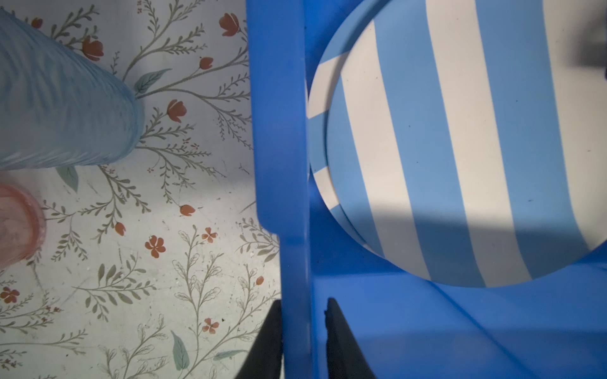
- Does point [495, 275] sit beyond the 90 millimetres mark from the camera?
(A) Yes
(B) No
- A
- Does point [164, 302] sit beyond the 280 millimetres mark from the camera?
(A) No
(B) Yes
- A
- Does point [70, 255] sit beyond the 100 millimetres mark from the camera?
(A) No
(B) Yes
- B
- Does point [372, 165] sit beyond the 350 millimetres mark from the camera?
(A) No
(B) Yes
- A
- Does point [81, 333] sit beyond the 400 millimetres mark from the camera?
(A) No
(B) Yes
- A
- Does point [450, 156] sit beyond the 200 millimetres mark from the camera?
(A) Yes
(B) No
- B
